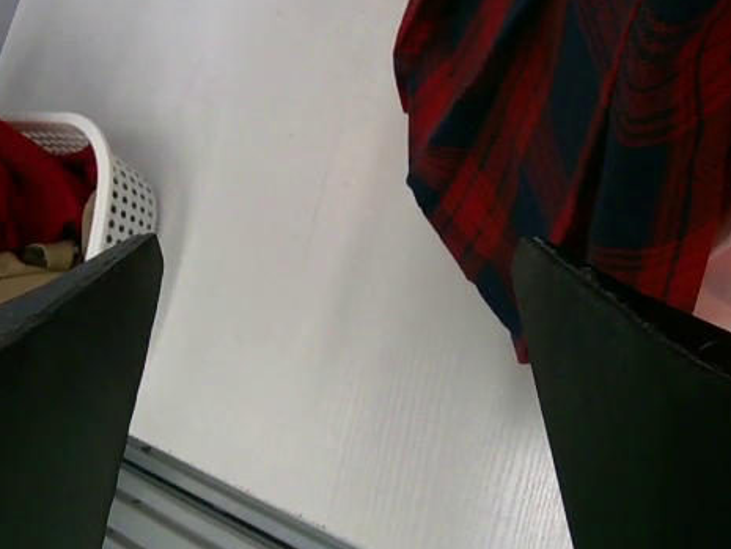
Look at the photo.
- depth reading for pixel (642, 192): 185 mm.
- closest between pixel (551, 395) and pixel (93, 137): Pixel (551, 395).
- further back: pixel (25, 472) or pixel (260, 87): Pixel (260, 87).
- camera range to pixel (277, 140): 522 mm.
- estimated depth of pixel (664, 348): 87 mm.
